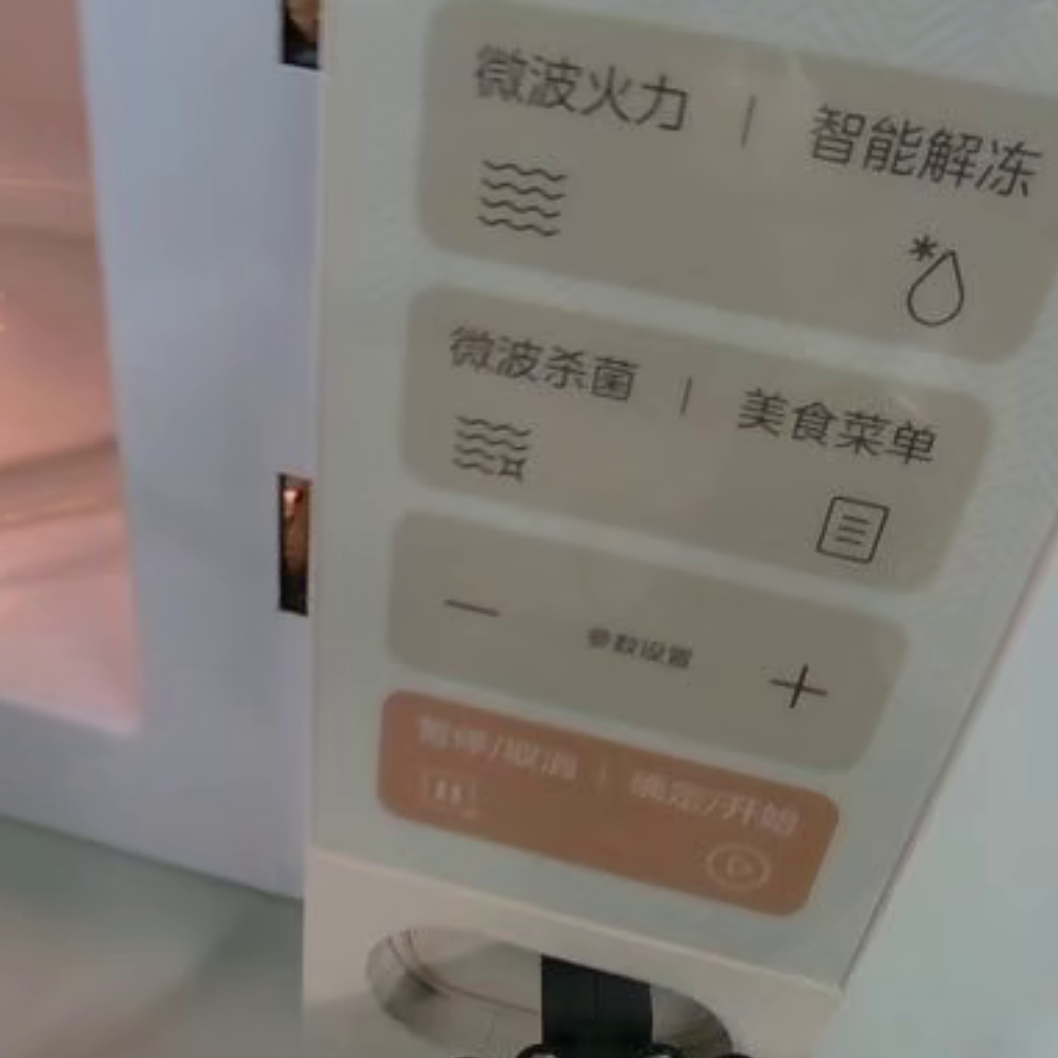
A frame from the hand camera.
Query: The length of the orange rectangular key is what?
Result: 5.9 centimetres
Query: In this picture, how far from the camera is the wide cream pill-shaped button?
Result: 17.0 centimetres
